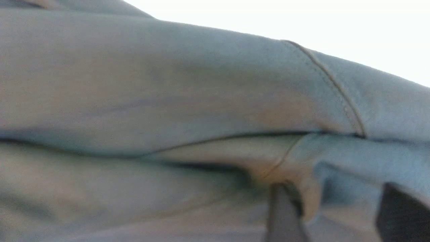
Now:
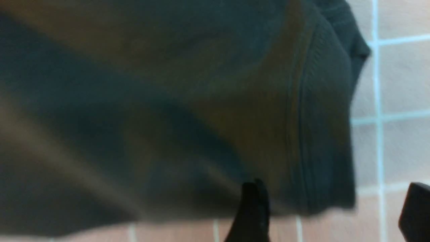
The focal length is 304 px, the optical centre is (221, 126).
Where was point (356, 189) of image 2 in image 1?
out of view
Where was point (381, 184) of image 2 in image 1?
out of view
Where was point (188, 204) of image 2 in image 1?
out of view
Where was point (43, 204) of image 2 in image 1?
out of view
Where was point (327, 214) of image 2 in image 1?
out of view
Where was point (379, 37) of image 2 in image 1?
out of view
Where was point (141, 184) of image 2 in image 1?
out of view
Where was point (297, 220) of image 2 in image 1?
out of view
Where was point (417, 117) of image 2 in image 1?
out of view
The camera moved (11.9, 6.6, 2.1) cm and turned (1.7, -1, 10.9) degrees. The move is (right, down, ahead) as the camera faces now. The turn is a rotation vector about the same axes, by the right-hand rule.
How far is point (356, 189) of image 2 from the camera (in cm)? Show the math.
Match in image 1: out of view, so can't triangulate
Estimated depth ≈ 17.3 cm
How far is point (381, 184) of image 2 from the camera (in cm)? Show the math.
Match in image 1: out of view, so can't triangulate
Estimated depth ≈ 17.2 cm
